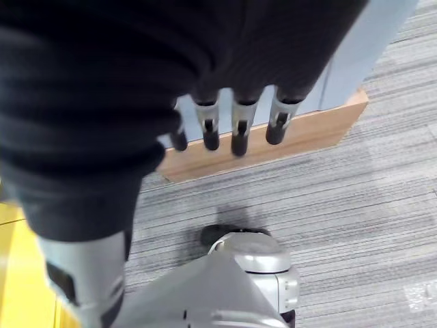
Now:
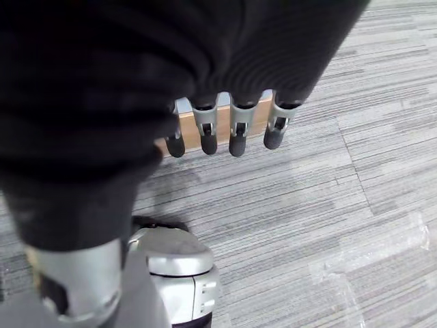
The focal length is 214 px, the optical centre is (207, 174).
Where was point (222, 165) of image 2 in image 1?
[296, 175]
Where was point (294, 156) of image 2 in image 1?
[377, 166]
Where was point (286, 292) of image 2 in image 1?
[375, 316]
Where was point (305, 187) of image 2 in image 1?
[394, 199]
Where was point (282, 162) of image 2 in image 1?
[363, 173]
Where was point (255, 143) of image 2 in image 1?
[330, 154]
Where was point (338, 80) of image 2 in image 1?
[424, 89]
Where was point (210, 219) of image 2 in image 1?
[284, 226]
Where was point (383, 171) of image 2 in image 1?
out of view
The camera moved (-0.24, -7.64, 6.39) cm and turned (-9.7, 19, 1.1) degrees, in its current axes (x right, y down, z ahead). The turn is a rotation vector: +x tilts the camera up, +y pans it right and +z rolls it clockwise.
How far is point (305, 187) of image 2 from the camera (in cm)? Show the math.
Match in image 1: (394, 199)
Lens distortion: small
Without the rotation = (394, 199) rotated by (9.7, -19, -1.1) degrees = (294, 159)
Shift in y = 159 - 187 = -28 px
Pixels from centre = 159 - 174 = -15 px
Depth = (focal length * move down - pixels from centre * move ahead) / shift = (214 * (-7.64) - (-15) * 6.39) / (-28) = (-1634.96 - (-95.85)) / (-28) = -1539.11 / (-28) = 55.0 cm
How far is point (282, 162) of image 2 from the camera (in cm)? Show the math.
Match in image 1: (363, 173)
Lens distortion: small
Without the rotation = (363, 173) rotated by (9.7, -19, -1.1) degrees = (274, 137)
Shift in y = 137 - 162 = -25 px
Pixels from centre = 137 - 174 = -37 px
Depth = (focal length * move down - pixels from centre * move ahead) / shift = (214 * (-7.64) - (-37) * 6.39) / (-25) = (-1634.96 - (-236.43)) / (-25) = -1398.53 / (-25) = 55.9 cm
